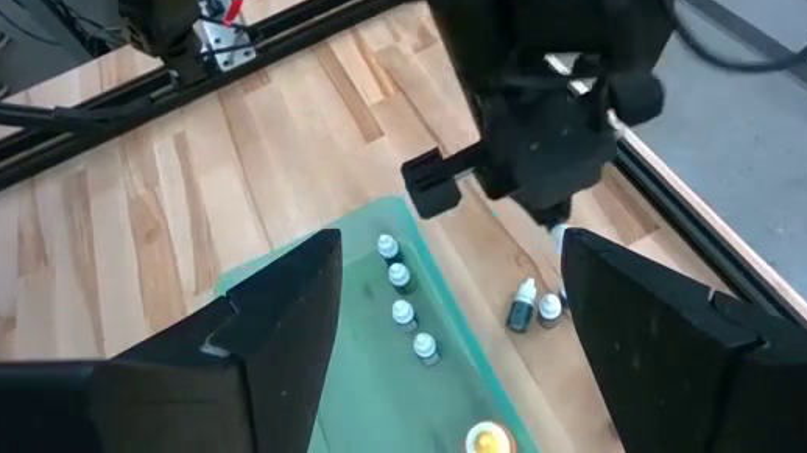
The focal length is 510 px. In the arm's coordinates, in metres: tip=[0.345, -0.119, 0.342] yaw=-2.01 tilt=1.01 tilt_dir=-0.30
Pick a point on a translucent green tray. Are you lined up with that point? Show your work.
Translucent green tray: pixel (402, 407)
Spot straight below the gripper: below the picture
Offset right in the picture ≈ -0.097 m
Offset up in the picture ≈ 0.043 m
Picture right, in the arm's axes = (cos(yaw), sin(yaw)) = (cos(-2.01), sin(-2.01)) = (-0.425, -0.905)
Picture up, in the arm's axes = (-sin(yaw), cos(yaw)) = (0.905, -0.425)
Move = offset right × picture right + offset up × picture up = -0.097 × (-0.425, -0.905) + 0.043 × (0.905, -0.425) = (0.080, 0.070) m
Goal = tip + move = (0.345, -0.119) + (0.080, 0.070) = (0.425, -0.049) m
Length of the move = √(0.080² + 0.070²) = 0.106 m
Lined up (within 0.02 m)? 0.106 ≥ 0.02, so no
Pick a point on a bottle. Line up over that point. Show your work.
Bottle: pixel (522, 305)
Spot straight below the gripper: below the picture
Offset right in the picture ≈ 0.011 m
Offset up in the picture ≈ 0.116 m
Picture right, in the arm's axes = (cos(yaw), sin(yaw)) = (cos(-2.01), sin(-2.01)) = (-0.425, -0.905)
Picture up, in the arm's axes = (-sin(yaw), cos(yaw)) = (0.905, -0.425)
Move = offset right × picture right + offset up × picture up = 0.011 × (-0.425, -0.905) + 0.116 × (0.905, -0.425) = (0.100, -0.059) m
Goal = tip + move = (0.345, -0.119) + (0.100, -0.059) = (0.445, -0.178) m
Length of the move = √(0.100² + (-0.059)²) = 0.116 m
Lined up to begin with (within 0.02 m)? 0.116 ≥ 0.02, so no
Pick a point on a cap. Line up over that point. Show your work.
Cap: pixel (402, 307)
Spot straight below the gripper: below the picture
Offset right in the picture ≈ -0.088 m
Offset up in the picture ≈ 0.112 m
Picture right, in the arm's axes = (cos(yaw), sin(yaw)) = (cos(-2.01), sin(-2.01)) = (-0.425, -0.905)
Picture up, in the arm's axes = (-sin(yaw), cos(yaw)) = (0.905, -0.425)
Move = offset right × picture right + offset up × picture up = -0.088 × (-0.425, -0.905) + 0.112 × (0.905, -0.425) = (0.139, 0.032) m
Goal = tip + move = (0.345, -0.119) + (0.139, 0.032) = (0.484, -0.087) m
Length of the move = √(0.139² + 0.032²) = 0.143 m
Lined up to begin with (within 0.02 m)? 0.143 ≥ 0.02, so no
